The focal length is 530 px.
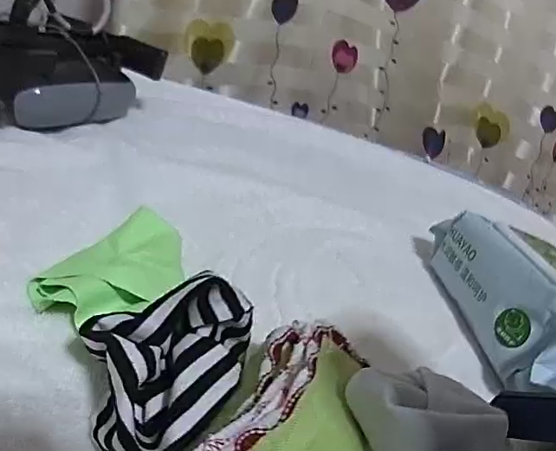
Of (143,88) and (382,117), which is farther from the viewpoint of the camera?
(382,117)

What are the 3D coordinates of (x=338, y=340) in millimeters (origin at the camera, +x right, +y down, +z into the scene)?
(24, 45, 207)

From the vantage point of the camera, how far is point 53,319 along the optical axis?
0.697 ft

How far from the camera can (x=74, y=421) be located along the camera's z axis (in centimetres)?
17.1

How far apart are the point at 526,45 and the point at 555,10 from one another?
8.3 cm

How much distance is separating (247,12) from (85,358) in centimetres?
57.4

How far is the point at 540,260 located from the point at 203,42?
51.1 centimetres

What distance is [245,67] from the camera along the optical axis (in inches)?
27.54

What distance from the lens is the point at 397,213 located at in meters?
0.457

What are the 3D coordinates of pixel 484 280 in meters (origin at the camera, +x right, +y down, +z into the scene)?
(0.132, 0.029, 0.323)

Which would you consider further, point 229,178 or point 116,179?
point 229,178

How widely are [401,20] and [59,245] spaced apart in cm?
66.5

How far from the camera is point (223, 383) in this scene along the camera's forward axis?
179mm

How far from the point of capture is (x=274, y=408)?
161 mm

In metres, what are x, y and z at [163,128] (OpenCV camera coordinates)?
(-0.096, -0.086, 0.452)

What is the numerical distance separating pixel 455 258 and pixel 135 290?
22.7 centimetres

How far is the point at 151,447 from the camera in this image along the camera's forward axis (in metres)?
0.150

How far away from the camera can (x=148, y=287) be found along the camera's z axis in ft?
0.758

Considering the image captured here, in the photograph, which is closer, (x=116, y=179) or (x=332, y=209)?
(x=116, y=179)

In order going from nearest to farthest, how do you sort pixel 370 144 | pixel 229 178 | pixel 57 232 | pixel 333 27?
1. pixel 57 232
2. pixel 229 178
3. pixel 370 144
4. pixel 333 27

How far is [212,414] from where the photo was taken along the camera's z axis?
0.554 ft

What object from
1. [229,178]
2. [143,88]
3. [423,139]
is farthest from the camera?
[423,139]

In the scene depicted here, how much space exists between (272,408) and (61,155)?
265 mm
